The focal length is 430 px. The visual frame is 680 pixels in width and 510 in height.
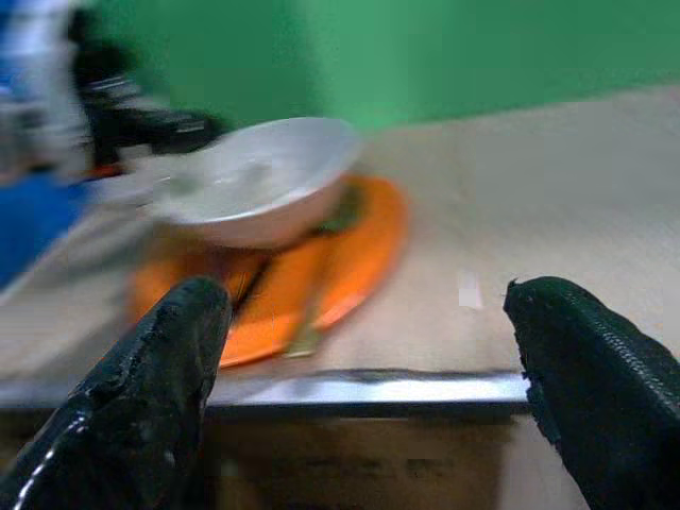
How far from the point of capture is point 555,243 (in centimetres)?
29.2

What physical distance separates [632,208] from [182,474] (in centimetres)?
34.1

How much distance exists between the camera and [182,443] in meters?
0.071

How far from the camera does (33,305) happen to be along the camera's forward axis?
0.371m

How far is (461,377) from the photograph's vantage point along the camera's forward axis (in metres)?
0.226

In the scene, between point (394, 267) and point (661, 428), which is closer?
point (661, 428)

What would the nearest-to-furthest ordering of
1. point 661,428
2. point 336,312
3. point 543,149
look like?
1. point 661,428
2. point 336,312
3. point 543,149

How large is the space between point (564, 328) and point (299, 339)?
196mm

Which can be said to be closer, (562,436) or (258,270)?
(562,436)

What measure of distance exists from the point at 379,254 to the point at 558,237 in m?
0.124

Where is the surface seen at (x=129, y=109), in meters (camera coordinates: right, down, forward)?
(-0.123, -0.083, 0.249)

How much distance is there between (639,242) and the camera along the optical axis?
10.96 inches

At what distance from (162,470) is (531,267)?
26.1 cm

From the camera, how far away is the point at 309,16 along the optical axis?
16.42 inches

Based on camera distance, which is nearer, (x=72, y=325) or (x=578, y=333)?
(x=578, y=333)

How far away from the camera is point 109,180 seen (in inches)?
10.61

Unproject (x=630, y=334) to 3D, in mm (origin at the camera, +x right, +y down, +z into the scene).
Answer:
(47, 13, 69)

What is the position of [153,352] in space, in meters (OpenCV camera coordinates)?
(-0.030, 0.016, 0.068)

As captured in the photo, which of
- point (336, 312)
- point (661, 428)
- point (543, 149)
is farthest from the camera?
point (543, 149)

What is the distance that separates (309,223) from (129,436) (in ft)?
0.858

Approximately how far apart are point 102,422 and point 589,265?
28.5 centimetres

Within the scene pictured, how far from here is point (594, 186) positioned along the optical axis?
33.9 cm

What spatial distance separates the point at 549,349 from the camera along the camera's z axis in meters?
0.082
